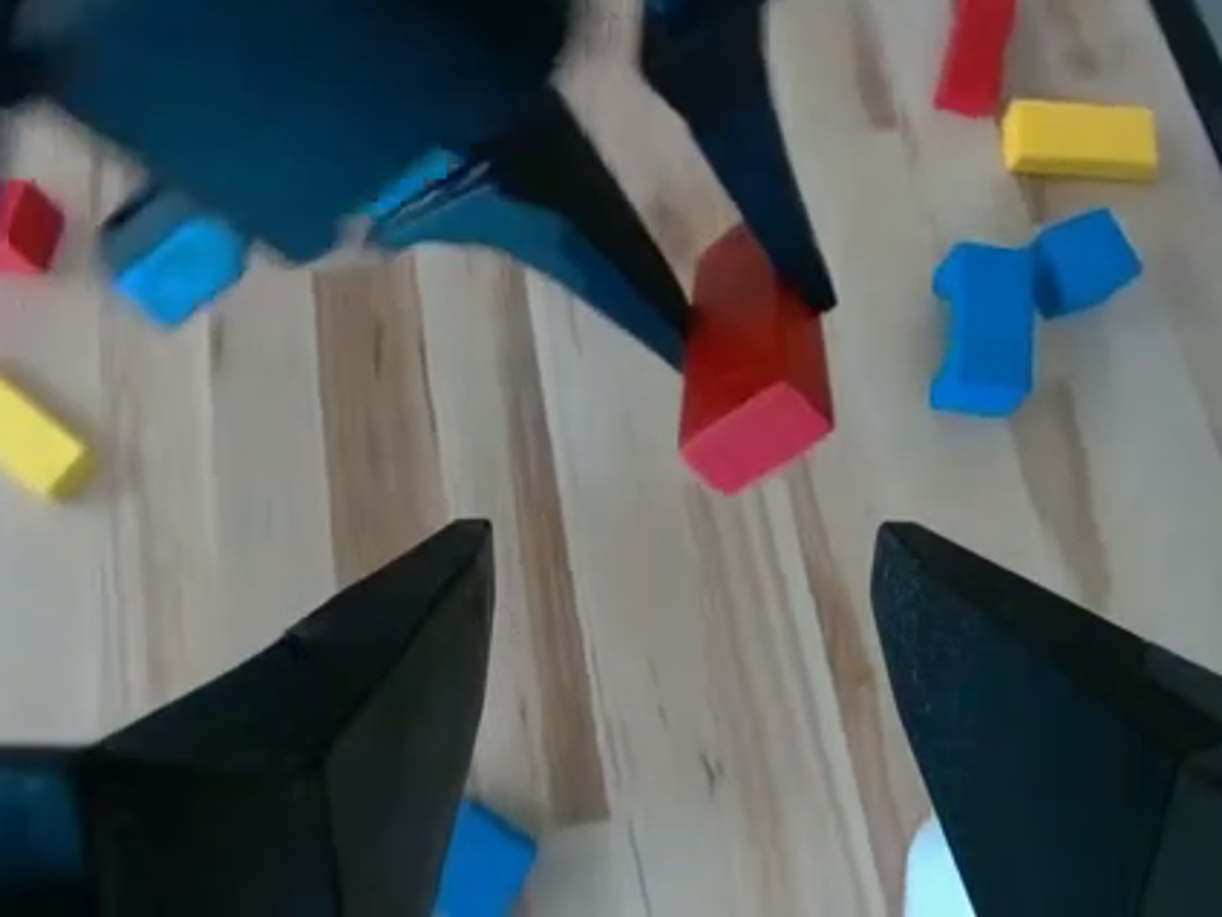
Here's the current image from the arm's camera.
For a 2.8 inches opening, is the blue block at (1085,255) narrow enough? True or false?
True.
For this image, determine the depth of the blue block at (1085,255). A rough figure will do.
Approx. 15 inches.
